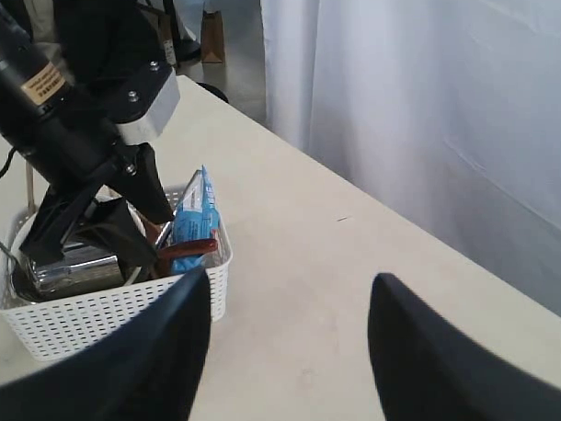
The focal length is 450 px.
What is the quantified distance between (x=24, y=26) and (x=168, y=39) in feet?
5.441

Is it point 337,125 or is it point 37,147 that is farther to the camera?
point 337,125

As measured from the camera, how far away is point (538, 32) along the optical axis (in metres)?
0.667

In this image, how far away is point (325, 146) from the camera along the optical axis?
45.14 inches

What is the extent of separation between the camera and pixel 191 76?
2.725 meters

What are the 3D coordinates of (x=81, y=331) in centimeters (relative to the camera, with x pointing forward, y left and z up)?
(44.7, 19.2, -11.6)

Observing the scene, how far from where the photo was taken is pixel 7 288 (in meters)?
0.428

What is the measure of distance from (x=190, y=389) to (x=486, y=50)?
795mm

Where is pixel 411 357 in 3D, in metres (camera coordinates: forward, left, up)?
(0.089, -0.025, -0.028)

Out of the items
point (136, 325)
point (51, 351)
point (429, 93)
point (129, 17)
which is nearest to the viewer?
point (136, 325)

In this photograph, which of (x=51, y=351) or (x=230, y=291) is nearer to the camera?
(x=51, y=351)

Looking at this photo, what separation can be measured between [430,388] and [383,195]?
3.256ft

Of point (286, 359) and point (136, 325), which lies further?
point (286, 359)

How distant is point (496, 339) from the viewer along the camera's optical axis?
494 mm

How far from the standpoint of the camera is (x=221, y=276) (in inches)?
18.42

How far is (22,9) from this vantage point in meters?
1.042

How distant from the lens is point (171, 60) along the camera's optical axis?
8.710 ft

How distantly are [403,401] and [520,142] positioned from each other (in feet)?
2.574

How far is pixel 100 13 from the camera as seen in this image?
1136mm

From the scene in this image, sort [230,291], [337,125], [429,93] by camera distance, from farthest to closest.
[337,125] > [429,93] > [230,291]

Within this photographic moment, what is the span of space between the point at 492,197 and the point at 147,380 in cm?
89.0

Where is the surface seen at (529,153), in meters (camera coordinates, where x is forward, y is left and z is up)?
(0.759, -0.415, 0.095)

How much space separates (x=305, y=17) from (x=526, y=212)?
24.16 inches
